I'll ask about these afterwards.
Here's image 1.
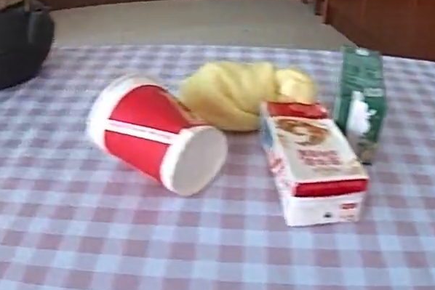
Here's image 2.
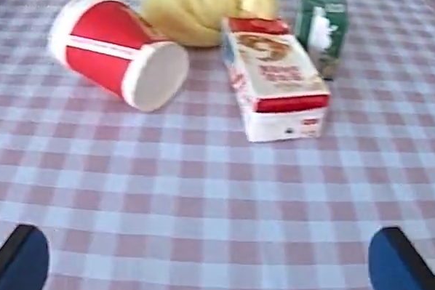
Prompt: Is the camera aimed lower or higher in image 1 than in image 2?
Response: higher

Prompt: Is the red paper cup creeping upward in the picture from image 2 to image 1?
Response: no

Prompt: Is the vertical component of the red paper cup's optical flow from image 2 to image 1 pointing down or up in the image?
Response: down

